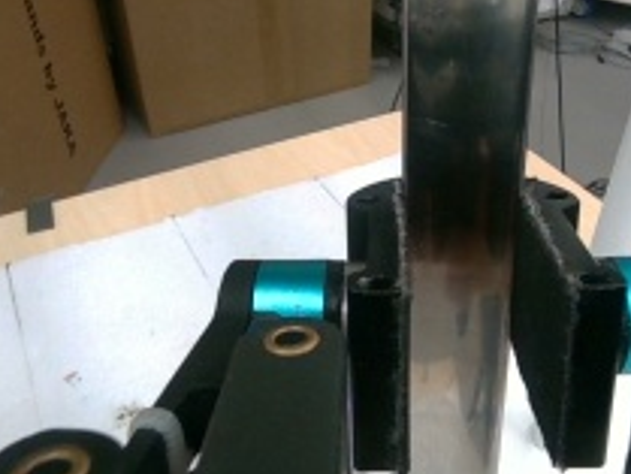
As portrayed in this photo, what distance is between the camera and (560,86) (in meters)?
2.19

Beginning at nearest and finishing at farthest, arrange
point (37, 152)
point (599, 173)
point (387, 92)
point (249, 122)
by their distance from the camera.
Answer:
point (37, 152) < point (599, 173) < point (249, 122) < point (387, 92)

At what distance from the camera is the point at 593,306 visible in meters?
0.07

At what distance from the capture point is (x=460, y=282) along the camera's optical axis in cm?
8.7

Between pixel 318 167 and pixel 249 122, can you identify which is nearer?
pixel 318 167

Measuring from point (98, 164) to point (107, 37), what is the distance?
333 mm

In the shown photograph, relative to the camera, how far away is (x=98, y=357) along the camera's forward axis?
0.44m

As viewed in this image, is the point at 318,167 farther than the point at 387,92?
No

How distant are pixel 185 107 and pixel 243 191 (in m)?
1.35

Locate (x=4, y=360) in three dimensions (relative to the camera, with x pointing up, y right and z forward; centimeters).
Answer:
(-7.8, -19.4, 44.1)

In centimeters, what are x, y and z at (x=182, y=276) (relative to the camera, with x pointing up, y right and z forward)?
(-2.8, -9.5, 49.6)

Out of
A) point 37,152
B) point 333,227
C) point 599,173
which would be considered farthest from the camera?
point 599,173

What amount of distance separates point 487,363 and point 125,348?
0.38 metres

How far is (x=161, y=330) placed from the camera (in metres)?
0.45

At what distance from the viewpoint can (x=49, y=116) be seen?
1511mm

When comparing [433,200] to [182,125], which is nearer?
[433,200]

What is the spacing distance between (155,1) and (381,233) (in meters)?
1.74

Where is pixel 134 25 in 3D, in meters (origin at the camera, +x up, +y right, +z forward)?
(0.527, -0.445, 1.669)

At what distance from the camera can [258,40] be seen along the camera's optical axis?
6.228 ft

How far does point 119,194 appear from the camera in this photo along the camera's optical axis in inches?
23.74

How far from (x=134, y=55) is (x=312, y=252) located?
1.38 metres

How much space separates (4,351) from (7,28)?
1.07 metres

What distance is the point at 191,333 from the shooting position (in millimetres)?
449
